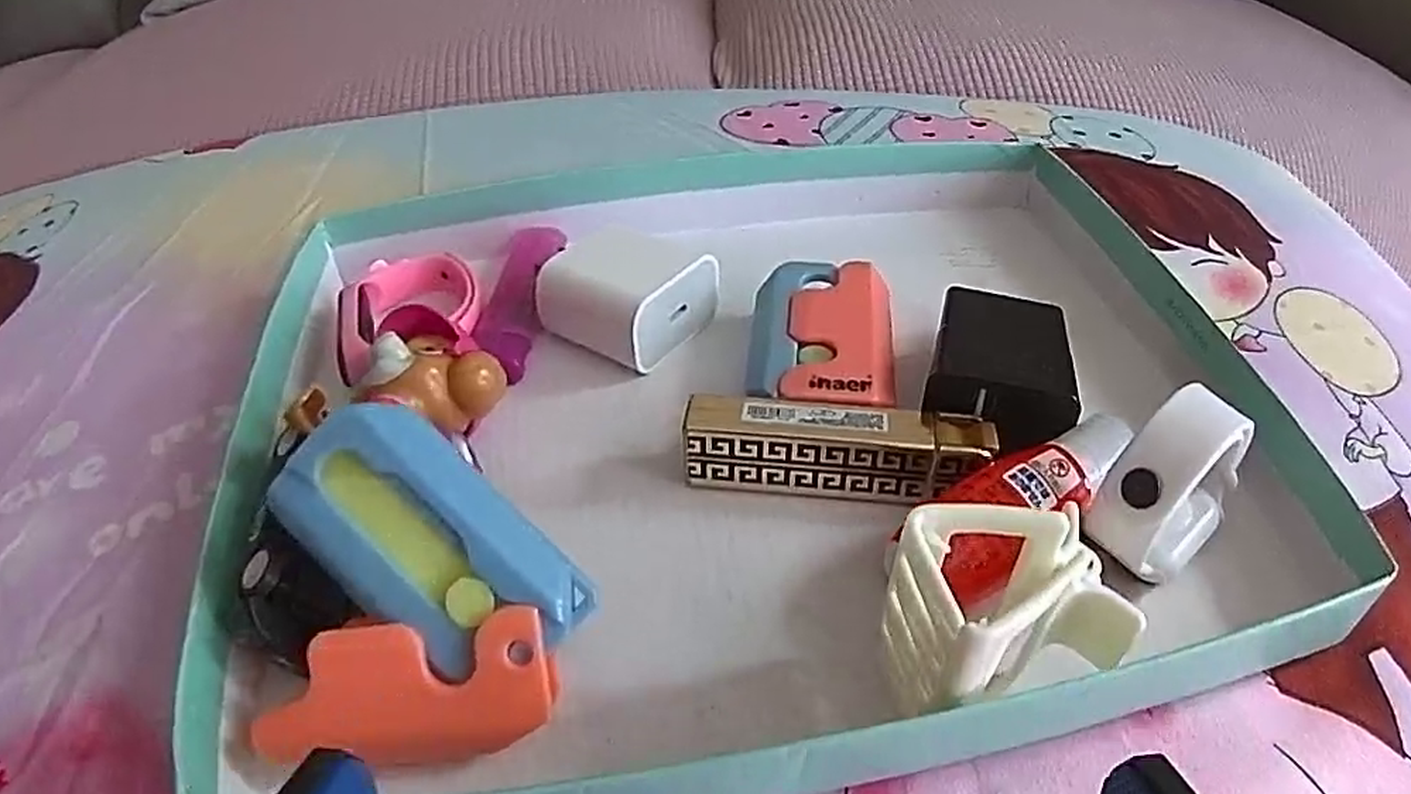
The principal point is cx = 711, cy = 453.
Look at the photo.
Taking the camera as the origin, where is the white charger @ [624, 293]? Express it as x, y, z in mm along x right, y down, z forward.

(-31, -62, 249)

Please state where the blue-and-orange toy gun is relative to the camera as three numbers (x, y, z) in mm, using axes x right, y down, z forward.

(-58, 36, 170)

